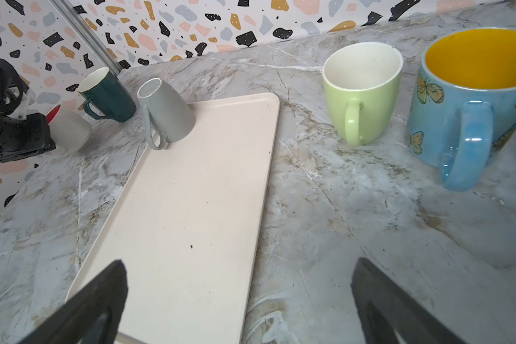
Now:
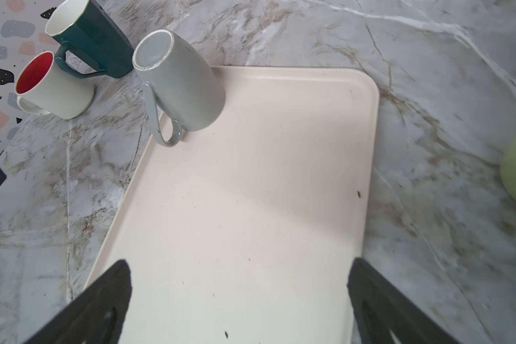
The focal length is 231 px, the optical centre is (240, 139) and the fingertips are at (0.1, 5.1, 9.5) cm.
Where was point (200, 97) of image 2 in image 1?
[178, 117]
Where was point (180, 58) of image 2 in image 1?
[165, 91]
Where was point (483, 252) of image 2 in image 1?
[329, 166]
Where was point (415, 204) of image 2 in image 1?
[298, 152]
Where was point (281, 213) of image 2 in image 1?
[227, 174]
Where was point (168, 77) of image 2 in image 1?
[158, 104]
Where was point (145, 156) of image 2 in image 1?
[141, 159]
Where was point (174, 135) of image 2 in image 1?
[162, 142]
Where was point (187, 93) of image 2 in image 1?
[170, 113]
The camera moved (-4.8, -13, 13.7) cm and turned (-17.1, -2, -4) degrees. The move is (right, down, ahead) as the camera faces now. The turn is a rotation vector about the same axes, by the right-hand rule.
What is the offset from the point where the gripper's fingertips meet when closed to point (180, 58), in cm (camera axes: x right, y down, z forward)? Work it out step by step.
Same point in image 1: (165, 91)
Lens distortion: small
Without the rotation = (165, 91) rotated by (17.1, 2, 4) degrees = (172, 7)
Disparity in y = 7 - 58 = -51 px
Pixels from centre = 7 - 139 = -132 px
Depth = (focal length × move down - pixels from centre × move ahead) / disparity = (231 × (-13) - (-132) × 13.7) / (-51) = (-3003 - (-1808.4)) / (-51) = -1194.6 / (-51) = 23.4 cm
Right of the camera ≈ -6.0 cm
Down from the camera ≈ -7.6 cm
Offset = (right, down, depth) - fingertips = (-6.0, -7.6, 23.4) - (0.1, 5.1, 9.5) = (-6.1, -12.7, 13.9) cm
Between the fingers? no
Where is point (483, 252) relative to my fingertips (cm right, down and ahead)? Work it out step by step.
Same point in image 1: (329, 166)
Lens distortion: small
Without the rotation = (329, 166) rotated by (17.1, 2, 4) degrees = (339, 103)
Disparity in y = 103 - 252 = -149 px
Pixels from centre = 103 - 139 = -36 px
Depth = (focal length × move down - pixels from centre × move ahead) / disparity = (231 × (-13) - (-36) × 13.7) / (-149) = (-3003 - (-493.2)) / (-149) = -2509.8 / (-149) = 16.8 cm
Right of the camera ≈ 17.7 cm
Down from the camera ≈ 7.7 cm
Offset = (right, down, depth) - fingertips = (17.7, 7.7, 16.8) - (0.1, 5.1, 9.5) = (17.6, 2.6, 7.3) cm
Between the fingers? no
